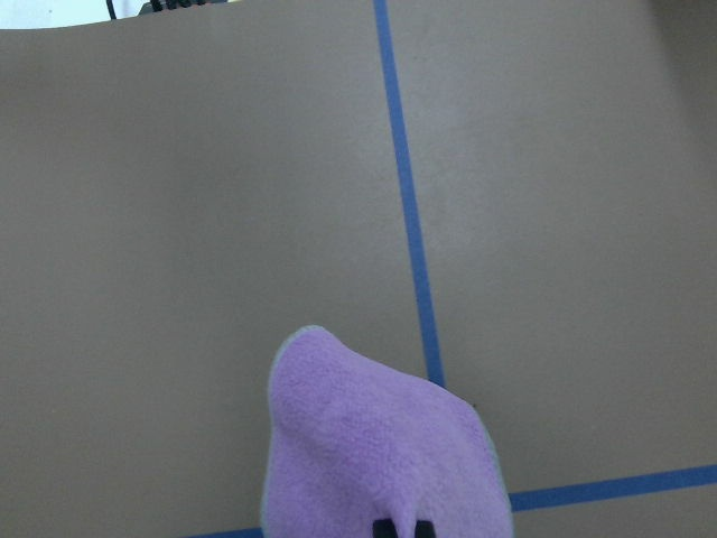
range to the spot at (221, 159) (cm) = 38.4
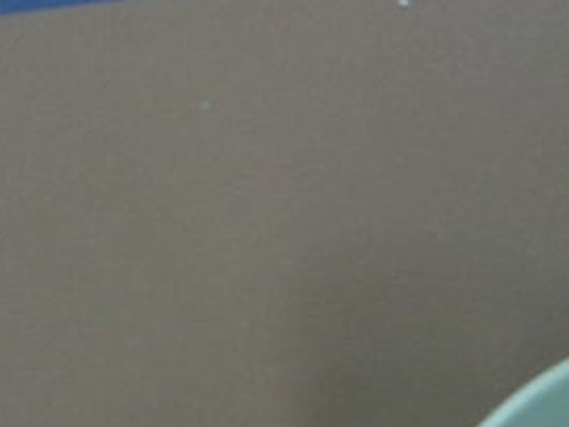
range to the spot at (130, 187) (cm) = 18.6
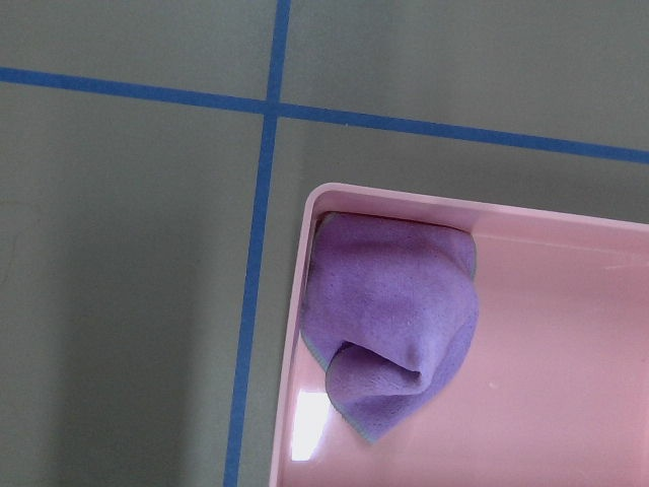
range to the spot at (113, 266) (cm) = 33.8
